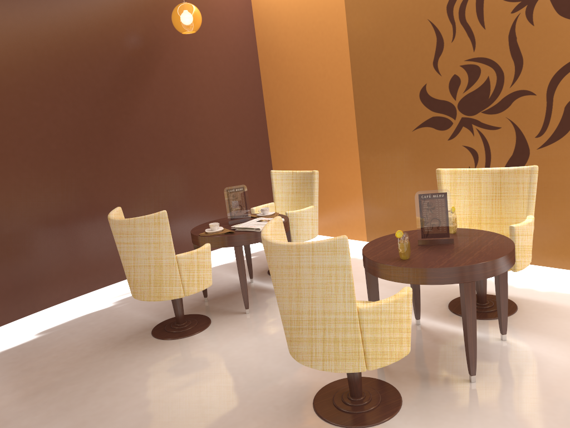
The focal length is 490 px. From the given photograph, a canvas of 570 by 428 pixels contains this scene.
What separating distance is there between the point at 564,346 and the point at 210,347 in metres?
2.30

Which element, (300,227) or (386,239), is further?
(300,227)

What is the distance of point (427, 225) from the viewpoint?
2998 millimetres

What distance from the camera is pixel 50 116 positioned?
14.9ft

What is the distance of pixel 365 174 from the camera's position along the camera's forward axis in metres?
5.30

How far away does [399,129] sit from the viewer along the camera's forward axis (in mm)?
4836

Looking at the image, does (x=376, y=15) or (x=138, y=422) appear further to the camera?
(x=376, y=15)

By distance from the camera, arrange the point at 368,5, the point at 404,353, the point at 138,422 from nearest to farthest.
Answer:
the point at 404,353 → the point at 138,422 → the point at 368,5

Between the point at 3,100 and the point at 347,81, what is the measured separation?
326cm

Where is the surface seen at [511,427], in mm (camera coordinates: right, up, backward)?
(1059, -996, -2310)

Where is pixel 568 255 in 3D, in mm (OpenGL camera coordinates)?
(2229, -327, -3887)

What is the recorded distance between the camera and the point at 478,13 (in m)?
4.01

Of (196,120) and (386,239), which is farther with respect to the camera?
(196,120)

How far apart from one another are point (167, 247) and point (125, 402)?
3.45 feet

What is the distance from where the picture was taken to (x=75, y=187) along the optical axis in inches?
187

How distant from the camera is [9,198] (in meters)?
4.28

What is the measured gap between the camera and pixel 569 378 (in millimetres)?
2632

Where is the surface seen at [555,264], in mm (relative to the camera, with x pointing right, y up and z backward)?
(2180, -406, -3974)

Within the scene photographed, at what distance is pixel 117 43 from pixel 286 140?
2.22m

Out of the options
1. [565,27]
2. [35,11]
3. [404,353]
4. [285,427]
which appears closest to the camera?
[404,353]

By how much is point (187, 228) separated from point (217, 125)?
129 cm

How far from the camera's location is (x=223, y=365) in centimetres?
325

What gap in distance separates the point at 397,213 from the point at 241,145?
7.12 feet
